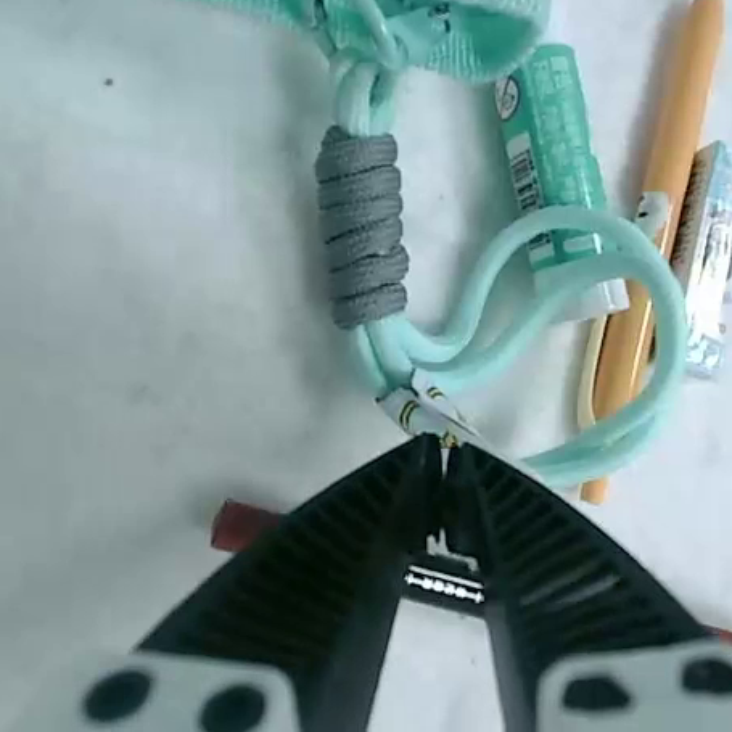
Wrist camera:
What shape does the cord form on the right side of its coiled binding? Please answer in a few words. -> A rounded loop
Does the grey coiled wrap at (364, 224) stretch wider than 27 millimeters? Return a boolean. -> False
Which is closer: the green cylindrical tube at (554, 155), the grey coiled wrap at (364, 224)? -> The grey coiled wrap
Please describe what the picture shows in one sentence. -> A two-fingered black gripper is positioned over a pale surface holding a mint-green looped cord with a grey coiled binding, a green tube, an orange pen-like object and several other small items.
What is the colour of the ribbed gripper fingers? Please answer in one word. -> Black
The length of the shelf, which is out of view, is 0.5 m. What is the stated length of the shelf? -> 0.5 m
